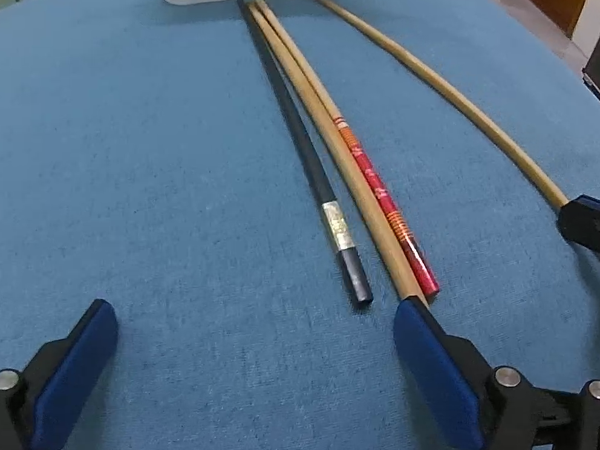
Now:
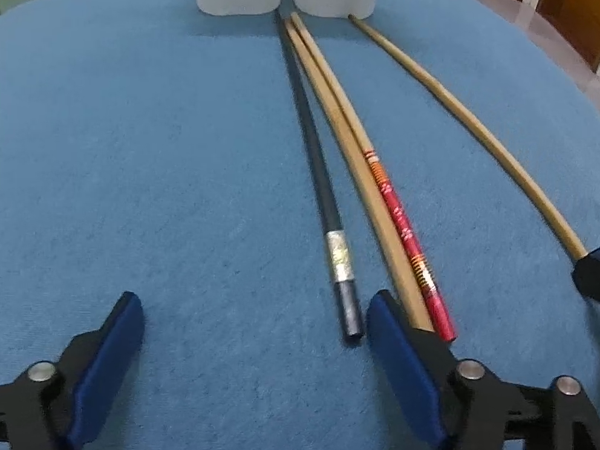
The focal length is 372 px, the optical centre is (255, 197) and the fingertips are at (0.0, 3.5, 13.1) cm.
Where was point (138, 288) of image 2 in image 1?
[122, 267]
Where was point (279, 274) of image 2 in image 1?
[258, 241]
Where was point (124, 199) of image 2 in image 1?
[104, 187]
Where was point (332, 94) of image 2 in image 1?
[299, 68]
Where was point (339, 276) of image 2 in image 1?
[340, 245]
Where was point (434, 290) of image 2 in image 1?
[414, 245]
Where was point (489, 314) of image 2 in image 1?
[473, 266]
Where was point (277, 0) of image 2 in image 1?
out of view
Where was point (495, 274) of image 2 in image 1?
[476, 227]
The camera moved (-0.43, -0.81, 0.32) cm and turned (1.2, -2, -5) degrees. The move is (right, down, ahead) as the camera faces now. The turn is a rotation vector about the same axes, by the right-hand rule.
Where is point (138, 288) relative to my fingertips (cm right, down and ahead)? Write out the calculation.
In image 1: (122, 267)
Lens distortion: too large to triangulate
Depth by eye ≈ 12.4 cm
Right of the camera ≈ -4.1 cm
Down from the camera ≈ 3.2 cm
From the fingertips = (right, down, depth) - fingertips = (-4.1, 3.2, 12.4) - (0.0, 3.5, 13.1) = (-4.1, -0.3, -0.7) cm
Between the fingers? maybe
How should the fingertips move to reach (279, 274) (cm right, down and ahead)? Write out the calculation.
In image 1: (258, 241)
Lens distortion: small
Without the rotation = (258, 241) rotated by (-1.2, 2, 5) degrees = (267, 250)
Parallax in y = 250 - 274 = -24 px
Pixels from centre = 250 - 197 = 53 px
Depth = (focal length × move down - pixels from centre × move ahead) / parallax = (372 × (-0.81) - 53 × 0.32) / (-24) = (-301.32 - 16.96) / (-24) = -318.28 / (-24) = 13.3 cm
Right of the camera = (x - centre x) × depth / focal length = (279 - 255) × 13.3 / 372 = 0.9 cm
Down from the camera = (y - centre y) × depth / focal length = (274 - 197) × 13.3 / 372 = 2.8 cm
From the fingertips = (right, down, depth) - fingertips = (0.9, 2.8, 13.3) - (0.0, 3.5, 13.1) = (0.9, -0.7, 0.2) cm
Between the fingers? yes
